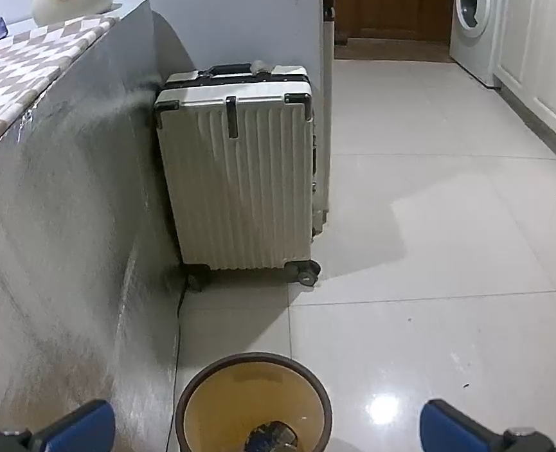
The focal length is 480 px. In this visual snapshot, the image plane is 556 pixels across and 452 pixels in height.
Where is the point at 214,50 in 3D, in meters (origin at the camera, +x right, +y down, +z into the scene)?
(-0.156, -0.443, 1.138)

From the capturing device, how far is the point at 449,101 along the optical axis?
7.576 feet

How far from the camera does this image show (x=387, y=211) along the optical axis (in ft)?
5.128

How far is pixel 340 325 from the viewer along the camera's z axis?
1.183m

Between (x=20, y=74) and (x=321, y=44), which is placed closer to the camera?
(x=20, y=74)

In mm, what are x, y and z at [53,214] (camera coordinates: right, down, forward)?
(-265, -19, 525)

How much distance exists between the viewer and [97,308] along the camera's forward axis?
645 mm

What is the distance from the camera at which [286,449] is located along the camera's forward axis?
32.95 inches

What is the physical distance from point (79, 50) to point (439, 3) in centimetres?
297.9

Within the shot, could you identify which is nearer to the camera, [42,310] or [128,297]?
[42,310]

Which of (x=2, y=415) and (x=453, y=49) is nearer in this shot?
(x=2, y=415)

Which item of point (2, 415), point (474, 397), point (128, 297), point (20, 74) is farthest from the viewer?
point (474, 397)

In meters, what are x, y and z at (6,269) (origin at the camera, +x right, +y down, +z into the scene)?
(-0.262, 0.035, 0.408)

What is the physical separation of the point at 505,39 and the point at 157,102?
2.003m

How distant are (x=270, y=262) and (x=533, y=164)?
1.276m

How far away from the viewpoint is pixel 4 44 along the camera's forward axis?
774 millimetres

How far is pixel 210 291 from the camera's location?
128.9 cm

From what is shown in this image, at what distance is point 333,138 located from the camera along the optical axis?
6.498 feet

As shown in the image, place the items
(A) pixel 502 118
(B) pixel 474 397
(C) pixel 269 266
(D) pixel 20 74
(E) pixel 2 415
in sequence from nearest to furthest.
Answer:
(E) pixel 2 415 < (D) pixel 20 74 < (B) pixel 474 397 < (C) pixel 269 266 < (A) pixel 502 118

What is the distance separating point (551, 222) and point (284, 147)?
1.058 m

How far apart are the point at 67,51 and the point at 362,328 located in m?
0.916

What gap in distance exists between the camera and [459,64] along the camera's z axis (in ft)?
9.252

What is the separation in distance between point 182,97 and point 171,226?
362 millimetres
